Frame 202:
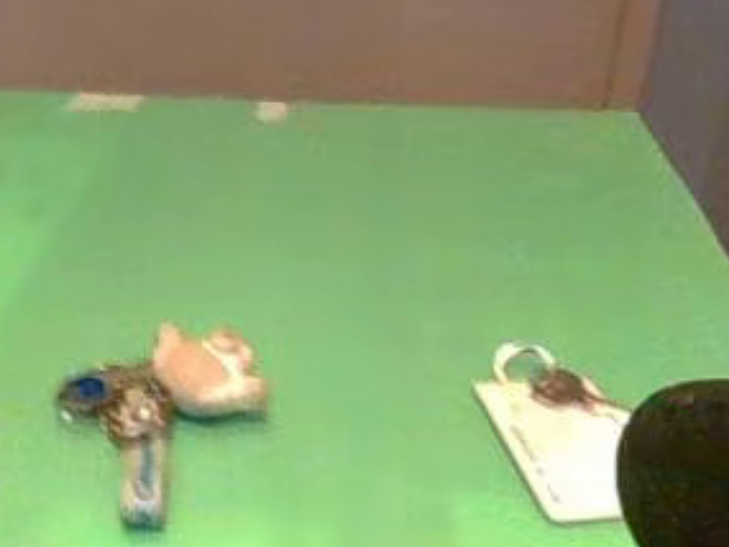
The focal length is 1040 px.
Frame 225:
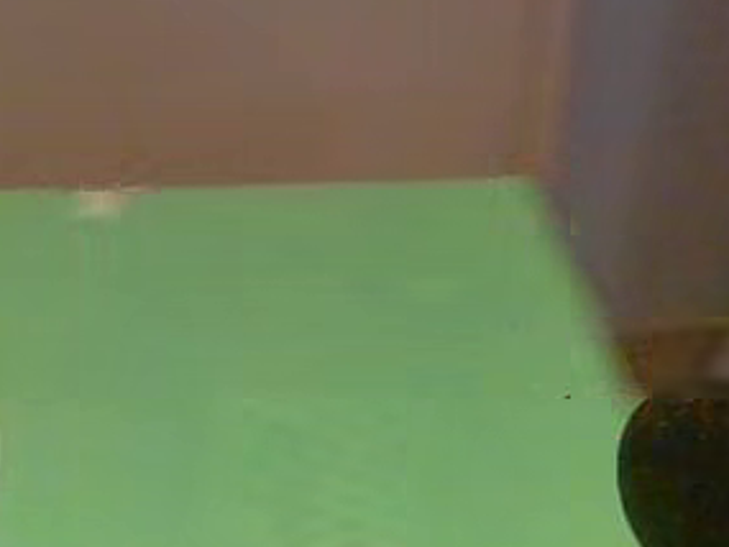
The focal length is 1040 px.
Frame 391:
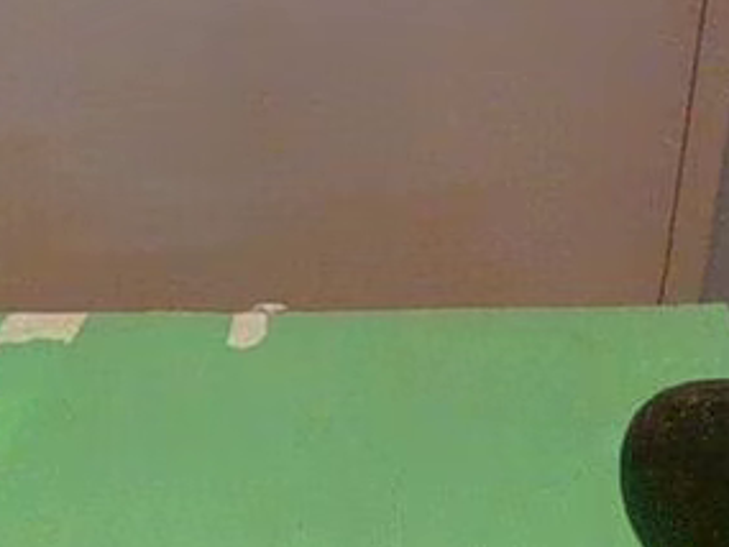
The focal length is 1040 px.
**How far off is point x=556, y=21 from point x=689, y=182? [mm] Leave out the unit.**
194

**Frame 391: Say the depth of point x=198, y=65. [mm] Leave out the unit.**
886

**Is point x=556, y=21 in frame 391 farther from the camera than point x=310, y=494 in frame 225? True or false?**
True

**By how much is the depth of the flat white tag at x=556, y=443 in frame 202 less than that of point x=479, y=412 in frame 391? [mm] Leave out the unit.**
61

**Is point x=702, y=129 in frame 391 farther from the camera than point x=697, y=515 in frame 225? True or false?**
True

